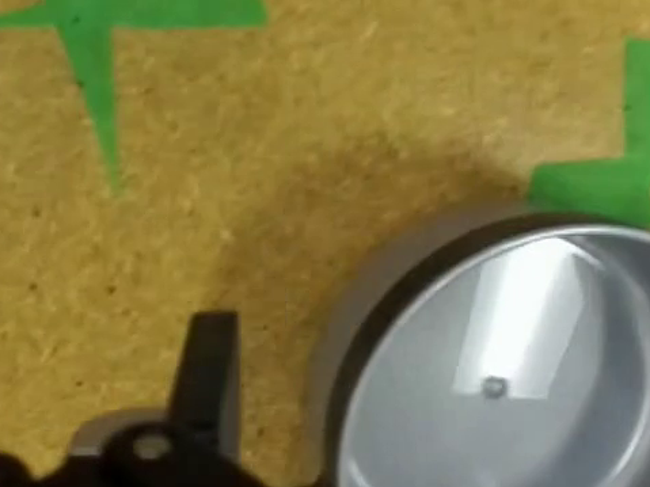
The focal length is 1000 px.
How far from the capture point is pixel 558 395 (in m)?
0.306

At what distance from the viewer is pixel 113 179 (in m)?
0.269

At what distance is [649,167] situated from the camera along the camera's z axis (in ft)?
0.973

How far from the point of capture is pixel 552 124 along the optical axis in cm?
28.8

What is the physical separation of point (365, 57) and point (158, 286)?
86 mm

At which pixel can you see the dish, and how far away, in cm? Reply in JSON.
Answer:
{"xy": [546, 387], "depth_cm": 30.5}

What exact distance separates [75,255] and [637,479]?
183 mm

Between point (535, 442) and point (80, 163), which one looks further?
point (535, 442)

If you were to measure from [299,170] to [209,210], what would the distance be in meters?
0.027

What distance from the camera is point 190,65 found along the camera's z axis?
0.871ft

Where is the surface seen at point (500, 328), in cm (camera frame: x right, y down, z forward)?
(5.2, 2.6, 29.8)

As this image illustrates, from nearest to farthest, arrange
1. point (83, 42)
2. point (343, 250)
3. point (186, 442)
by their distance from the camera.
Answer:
point (186, 442) → point (83, 42) → point (343, 250)

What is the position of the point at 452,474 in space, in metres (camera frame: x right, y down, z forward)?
(0.039, 0.071, 0.306)

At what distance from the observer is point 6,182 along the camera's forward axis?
264mm

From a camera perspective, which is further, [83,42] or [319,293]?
[319,293]

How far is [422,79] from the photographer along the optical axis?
0.278 meters

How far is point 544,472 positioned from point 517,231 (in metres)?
0.095

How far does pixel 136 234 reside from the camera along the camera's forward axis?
0.273 m
